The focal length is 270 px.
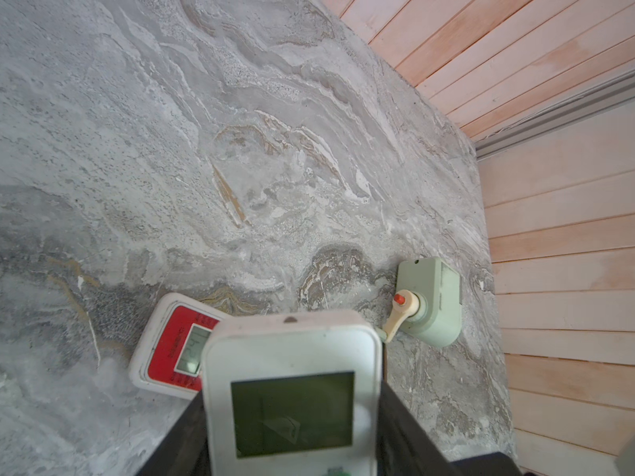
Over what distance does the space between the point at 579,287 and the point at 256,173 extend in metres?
0.65

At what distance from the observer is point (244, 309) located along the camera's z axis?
0.686ft

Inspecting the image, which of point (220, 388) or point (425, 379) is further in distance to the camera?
point (425, 379)

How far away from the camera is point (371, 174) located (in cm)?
36.1

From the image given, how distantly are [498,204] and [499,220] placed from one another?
3.5 centimetres

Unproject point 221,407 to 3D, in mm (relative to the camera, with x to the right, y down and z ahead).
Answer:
(-25, 41, 67)

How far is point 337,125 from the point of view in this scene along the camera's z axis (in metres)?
0.33

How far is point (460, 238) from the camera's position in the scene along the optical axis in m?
0.52

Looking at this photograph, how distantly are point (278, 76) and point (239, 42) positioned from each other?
0.05 meters

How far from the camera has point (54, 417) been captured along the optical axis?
0.13 meters

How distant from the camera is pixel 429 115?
522mm

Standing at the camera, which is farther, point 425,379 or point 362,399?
point 425,379

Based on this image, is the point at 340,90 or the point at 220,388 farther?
the point at 340,90

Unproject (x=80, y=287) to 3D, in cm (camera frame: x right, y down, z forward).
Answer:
(-13.9, 2.7, 14.3)

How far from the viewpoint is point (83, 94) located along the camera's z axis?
16.1 centimetres

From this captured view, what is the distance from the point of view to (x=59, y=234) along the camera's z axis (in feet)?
0.46

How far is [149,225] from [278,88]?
18.7cm

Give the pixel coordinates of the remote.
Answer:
(291, 391)
